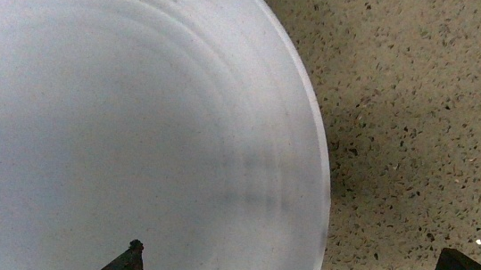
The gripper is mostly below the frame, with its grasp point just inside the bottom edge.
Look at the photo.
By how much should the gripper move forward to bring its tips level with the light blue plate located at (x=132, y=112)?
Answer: ~6.5 cm
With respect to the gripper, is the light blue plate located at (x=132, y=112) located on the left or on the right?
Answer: Left
